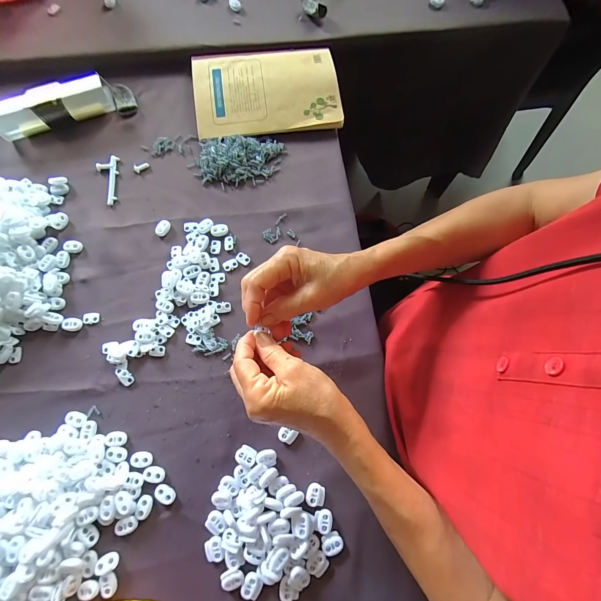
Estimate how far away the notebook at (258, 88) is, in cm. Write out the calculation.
Opposite edges: (194, 99), (339, 87)
Real size ≈ 21.0 cm
Size in pixels = √((339 − 194)² + (99 − 87)²) = 145 px
Focal length ≈ 300 px
Depth = focal length × real size ÷ size in pixels = 300 × 21.0 ÷ 145 = 43.4 cm
